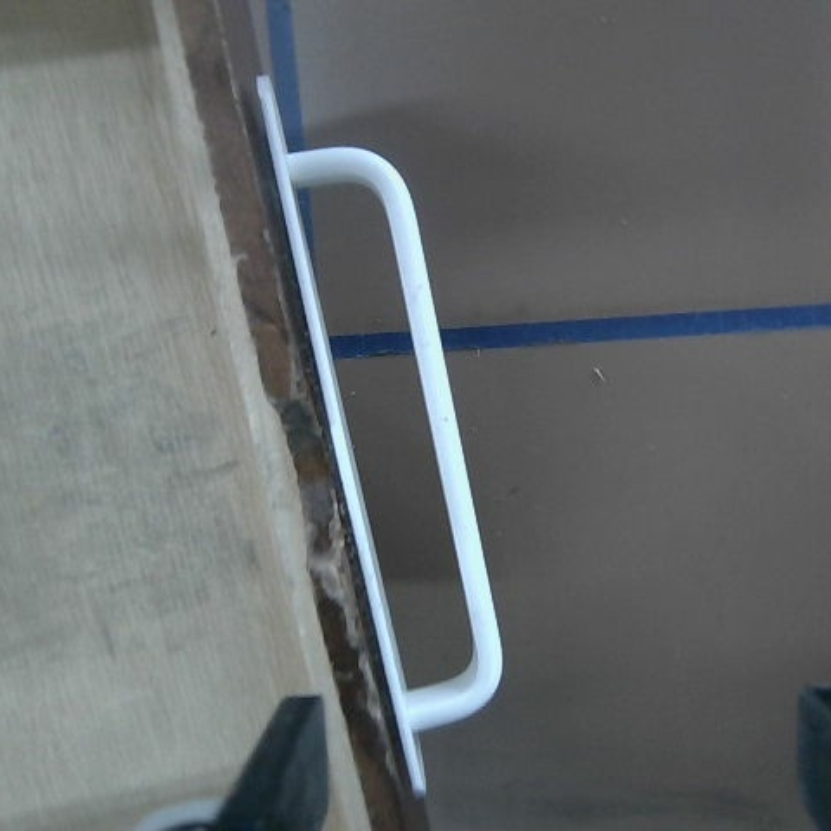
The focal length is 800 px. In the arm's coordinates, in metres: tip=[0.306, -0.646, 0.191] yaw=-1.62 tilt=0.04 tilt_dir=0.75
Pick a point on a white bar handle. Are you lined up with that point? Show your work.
White bar handle: at (433, 705)
Spot straight below the gripper: (540, 516)
Offset right in the image ≈ -0.034 m
Offset up in the image ≈ -0.031 m
Image right, in the arm's axes = (cos(yaw), sin(yaw)) = (cos(-1.62), sin(-1.62)) = (-0.049, -0.999)
Image up, in the arm's axes = (-sin(yaw), cos(yaw)) = (0.999, -0.049)
Move = offset right × image right + offset up × image up = -0.034 × (-0.049, -0.999) + (-0.031) × (0.999, -0.049) = (-0.029, 0.035) m
Goal = tip + move = (0.306, -0.646) + (-0.029, 0.035) = (0.277, -0.611) m
Length of the move = √((-0.029)² + 0.035²) = 0.045 m
Lined up (within 0.02 m)? 0.045 ≥ 0.02, so no
